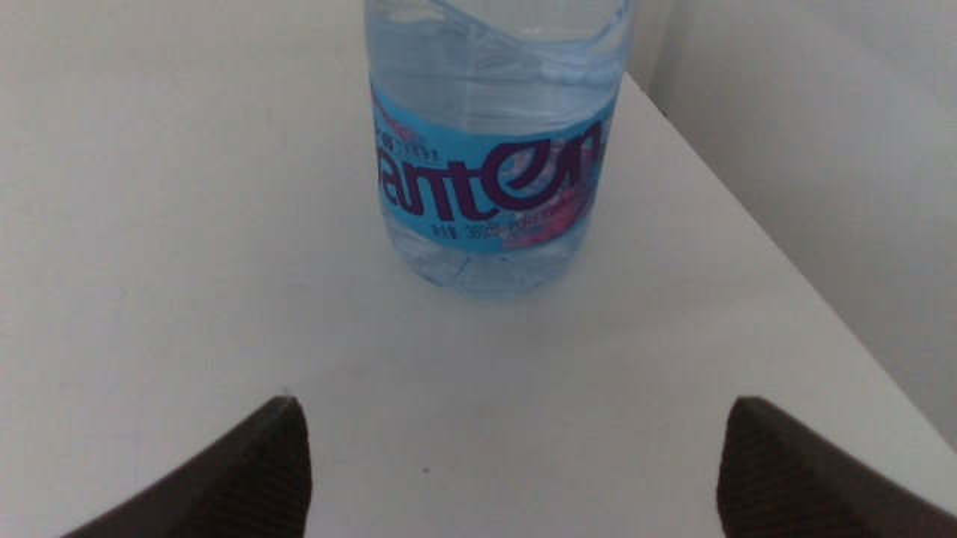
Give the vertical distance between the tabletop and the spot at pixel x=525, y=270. Approx. 0.6 in.
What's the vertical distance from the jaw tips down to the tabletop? Approx. 1.8 in.
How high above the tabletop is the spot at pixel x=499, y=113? Approx. 2.7 in.
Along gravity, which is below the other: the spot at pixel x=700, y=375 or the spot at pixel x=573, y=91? The spot at pixel x=700, y=375.
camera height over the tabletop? Approx. 6.0 in.
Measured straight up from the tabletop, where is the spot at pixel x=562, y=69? Approx. 3.1 in.
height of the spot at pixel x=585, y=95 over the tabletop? Approx. 2.8 in.
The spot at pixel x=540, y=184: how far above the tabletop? Approx. 1.9 in.
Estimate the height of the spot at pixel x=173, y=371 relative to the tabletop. Approx. 0.0 in.
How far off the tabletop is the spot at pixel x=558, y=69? Approx. 3.1 in.
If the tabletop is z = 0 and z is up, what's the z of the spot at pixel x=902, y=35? Approx. 0.8 in.
